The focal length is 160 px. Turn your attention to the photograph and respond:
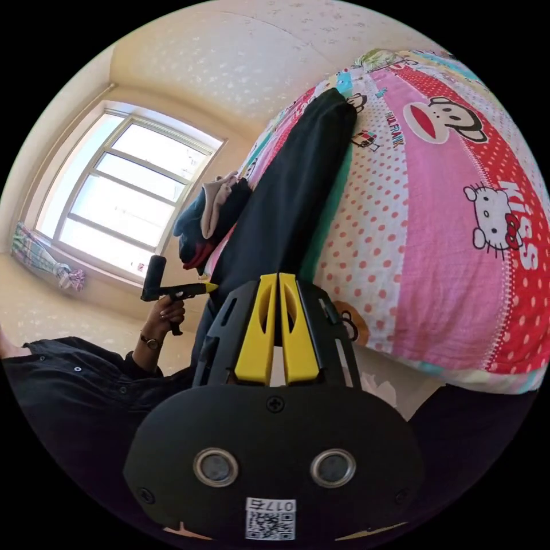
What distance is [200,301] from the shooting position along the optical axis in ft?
4.680

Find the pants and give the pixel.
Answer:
[286, 200]

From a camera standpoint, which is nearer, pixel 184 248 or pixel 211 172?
pixel 184 248

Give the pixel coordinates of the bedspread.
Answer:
(447,240)

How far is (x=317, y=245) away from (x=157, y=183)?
1771 mm

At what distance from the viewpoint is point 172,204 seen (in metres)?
1.241

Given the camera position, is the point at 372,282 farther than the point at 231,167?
No

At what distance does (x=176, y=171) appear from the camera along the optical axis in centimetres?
121.5

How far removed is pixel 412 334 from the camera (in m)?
0.093

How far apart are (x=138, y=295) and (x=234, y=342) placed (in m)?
1.566

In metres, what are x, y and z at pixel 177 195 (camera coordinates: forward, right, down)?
(1.274, -0.975, -0.841)

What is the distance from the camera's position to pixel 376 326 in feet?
0.392

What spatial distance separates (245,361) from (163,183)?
6.034 ft

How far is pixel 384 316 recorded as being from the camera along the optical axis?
0.114 meters

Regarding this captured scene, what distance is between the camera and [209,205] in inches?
18.87

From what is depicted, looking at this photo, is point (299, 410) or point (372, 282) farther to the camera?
point (372, 282)

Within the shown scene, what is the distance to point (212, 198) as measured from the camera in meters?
0.471

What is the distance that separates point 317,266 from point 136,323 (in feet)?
5.201

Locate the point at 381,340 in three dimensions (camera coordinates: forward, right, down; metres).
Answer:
(0.116, 0.090, 0.051)
